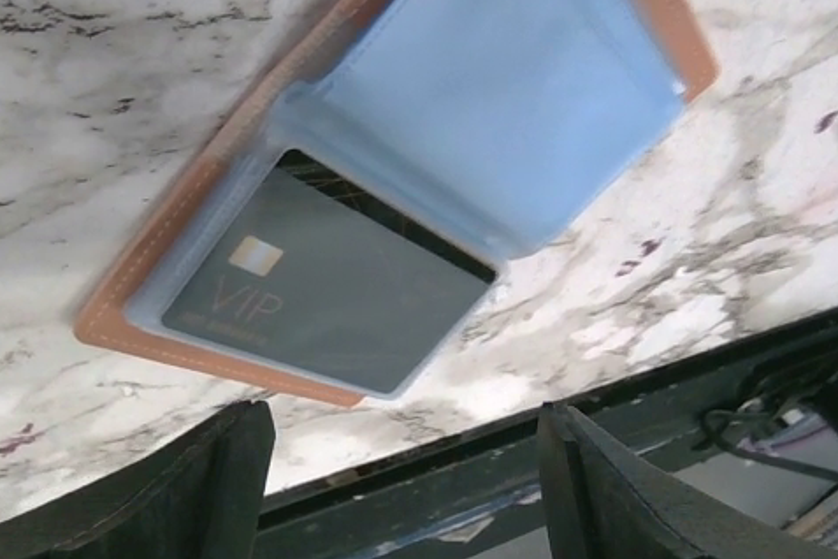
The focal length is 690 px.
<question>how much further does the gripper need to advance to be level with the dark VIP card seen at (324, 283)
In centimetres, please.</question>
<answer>4.3 cm</answer>
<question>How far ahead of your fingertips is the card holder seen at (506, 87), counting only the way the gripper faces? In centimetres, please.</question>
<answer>6.4 cm</answer>
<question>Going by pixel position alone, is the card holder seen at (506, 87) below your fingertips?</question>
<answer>No</answer>
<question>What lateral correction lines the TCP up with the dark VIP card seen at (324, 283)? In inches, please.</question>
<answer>Left: 0.8 in</answer>
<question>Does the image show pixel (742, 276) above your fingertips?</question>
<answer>Yes</answer>
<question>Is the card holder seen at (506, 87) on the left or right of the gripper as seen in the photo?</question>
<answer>Right</answer>
